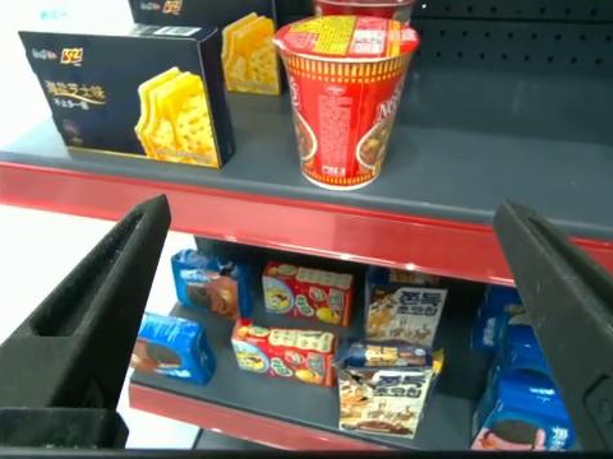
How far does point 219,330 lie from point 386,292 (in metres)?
0.277

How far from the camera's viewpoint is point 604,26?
441 mm

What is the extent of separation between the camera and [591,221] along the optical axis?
0.277 meters

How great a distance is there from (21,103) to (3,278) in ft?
3.241

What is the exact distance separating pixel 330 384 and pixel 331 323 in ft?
0.351

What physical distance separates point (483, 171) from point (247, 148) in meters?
0.189

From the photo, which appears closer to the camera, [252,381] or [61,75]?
[61,75]

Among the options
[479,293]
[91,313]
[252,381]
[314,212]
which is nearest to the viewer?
[91,313]

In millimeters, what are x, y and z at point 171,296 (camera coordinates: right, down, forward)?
(-238, 118, 732)

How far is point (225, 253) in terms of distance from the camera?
67.8cm

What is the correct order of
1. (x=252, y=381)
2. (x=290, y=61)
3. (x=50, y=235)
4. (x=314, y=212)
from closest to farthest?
(x=290, y=61)
(x=314, y=212)
(x=252, y=381)
(x=50, y=235)

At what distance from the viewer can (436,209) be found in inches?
11.26

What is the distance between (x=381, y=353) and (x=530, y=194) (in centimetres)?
25.7

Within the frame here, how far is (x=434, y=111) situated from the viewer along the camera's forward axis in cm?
40.1

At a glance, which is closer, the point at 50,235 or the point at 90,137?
the point at 90,137

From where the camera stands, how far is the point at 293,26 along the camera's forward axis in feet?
0.928

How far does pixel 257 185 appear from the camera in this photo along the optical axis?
311 mm

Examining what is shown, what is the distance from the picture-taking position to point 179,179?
12.71 inches

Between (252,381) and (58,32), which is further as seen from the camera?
(252,381)

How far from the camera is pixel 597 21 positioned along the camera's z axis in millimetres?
440

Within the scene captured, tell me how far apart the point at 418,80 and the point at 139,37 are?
0.300m

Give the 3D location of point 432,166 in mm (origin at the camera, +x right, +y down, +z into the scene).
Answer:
(97, -49, 326)

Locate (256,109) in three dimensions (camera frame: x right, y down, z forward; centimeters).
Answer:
(-4.9, -11.8, 40.8)
